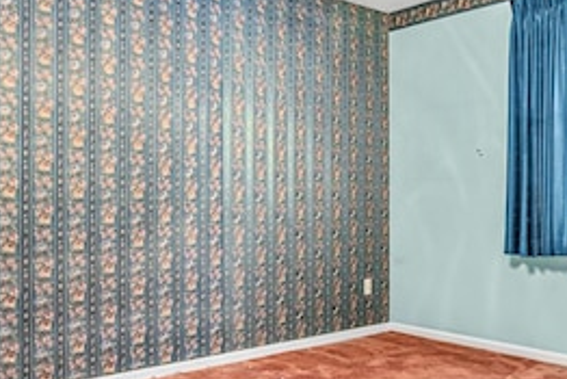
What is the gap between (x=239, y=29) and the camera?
4131mm

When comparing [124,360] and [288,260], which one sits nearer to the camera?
[124,360]

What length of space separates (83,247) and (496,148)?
273 cm

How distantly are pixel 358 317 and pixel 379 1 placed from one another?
2293 millimetres

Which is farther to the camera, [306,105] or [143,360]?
[306,105]

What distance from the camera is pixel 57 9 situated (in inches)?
130

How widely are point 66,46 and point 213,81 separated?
952 mm

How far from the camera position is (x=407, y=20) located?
4980 millimetres

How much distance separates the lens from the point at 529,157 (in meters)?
4.15

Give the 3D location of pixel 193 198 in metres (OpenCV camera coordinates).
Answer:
(-0.54, 0.05, 3.88)

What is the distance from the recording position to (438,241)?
4.77m

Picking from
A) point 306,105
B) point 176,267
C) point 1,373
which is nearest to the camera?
point 1,373

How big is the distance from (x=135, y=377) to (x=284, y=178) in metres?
1.59

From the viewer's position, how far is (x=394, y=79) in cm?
507

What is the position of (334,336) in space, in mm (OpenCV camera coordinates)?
(346, 1033, 4651)

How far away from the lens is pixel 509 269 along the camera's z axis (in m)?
4.35

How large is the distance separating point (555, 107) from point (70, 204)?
113 inches

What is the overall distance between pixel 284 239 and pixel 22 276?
5.79 ft

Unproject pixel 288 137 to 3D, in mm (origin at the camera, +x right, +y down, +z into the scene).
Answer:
(27, -346, 4418)

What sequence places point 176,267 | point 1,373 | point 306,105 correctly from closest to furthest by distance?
point 1,373 → point 176,267 → point 306,105

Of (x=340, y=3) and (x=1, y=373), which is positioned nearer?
(x=1, y=373)

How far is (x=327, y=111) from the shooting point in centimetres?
466

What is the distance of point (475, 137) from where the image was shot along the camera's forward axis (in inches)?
179
